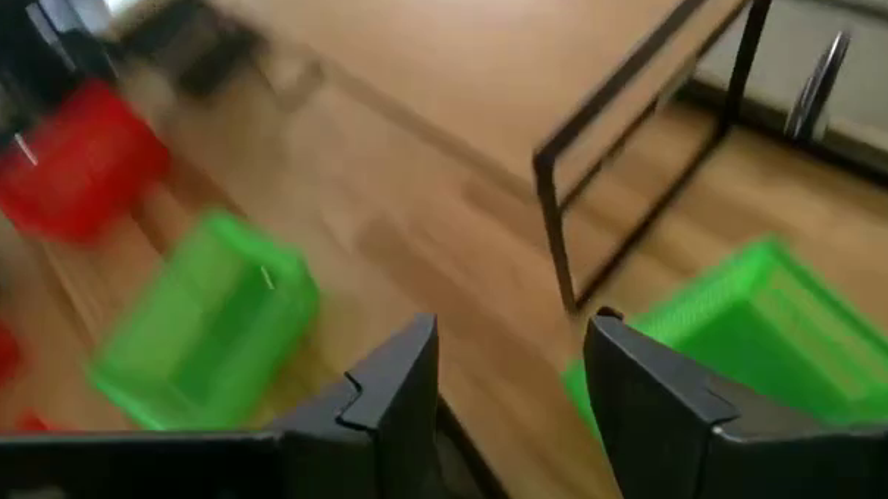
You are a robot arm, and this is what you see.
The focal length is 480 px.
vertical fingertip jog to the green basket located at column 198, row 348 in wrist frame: Down by 15.3 centimetres.
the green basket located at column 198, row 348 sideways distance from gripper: Left by 22.9 centimetres.
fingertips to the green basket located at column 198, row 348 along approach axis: 23.3 centimetres.
